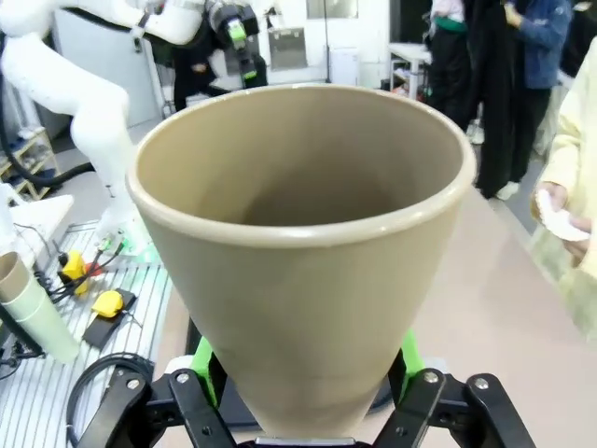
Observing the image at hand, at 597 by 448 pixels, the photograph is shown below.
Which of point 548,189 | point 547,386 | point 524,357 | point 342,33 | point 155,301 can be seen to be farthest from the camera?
point 342,33

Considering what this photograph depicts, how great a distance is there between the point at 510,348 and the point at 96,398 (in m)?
0.672

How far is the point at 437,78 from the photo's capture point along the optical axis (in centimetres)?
188.7

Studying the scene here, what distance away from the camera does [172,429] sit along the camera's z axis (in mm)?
321

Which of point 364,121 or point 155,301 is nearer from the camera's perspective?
point 364,121

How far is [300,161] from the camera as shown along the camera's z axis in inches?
4.62

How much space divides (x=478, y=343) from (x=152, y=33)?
0.873 meters

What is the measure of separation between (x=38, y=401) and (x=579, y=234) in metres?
0.996

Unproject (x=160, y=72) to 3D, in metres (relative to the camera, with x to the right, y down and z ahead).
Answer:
(-1.638, -1.874, 3.445)

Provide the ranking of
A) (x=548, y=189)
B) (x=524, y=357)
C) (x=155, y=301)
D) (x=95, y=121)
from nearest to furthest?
(x=524, y=357), (x=548, y=189), (x=95, y=121), (x=155, y=301)

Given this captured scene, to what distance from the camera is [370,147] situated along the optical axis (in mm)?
105

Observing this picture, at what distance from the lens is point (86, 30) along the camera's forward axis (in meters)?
2.809

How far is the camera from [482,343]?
0.371 meters

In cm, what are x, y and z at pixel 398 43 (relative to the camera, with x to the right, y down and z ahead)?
(107.7, -206.2, 320.6)

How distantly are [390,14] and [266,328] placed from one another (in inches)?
153.07

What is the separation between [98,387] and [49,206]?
0.704 metres

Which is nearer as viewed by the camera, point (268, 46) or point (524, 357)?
point (524, 357)

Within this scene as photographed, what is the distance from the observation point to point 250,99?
103 mm

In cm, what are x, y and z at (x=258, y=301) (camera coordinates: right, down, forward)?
(-0.8, 1.3, 6.1)

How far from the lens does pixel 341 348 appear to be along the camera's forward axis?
0.073 metres

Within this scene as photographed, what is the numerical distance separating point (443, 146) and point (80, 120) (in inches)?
26.02

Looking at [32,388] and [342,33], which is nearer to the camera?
[32,388]

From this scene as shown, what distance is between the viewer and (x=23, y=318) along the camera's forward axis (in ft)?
1.427
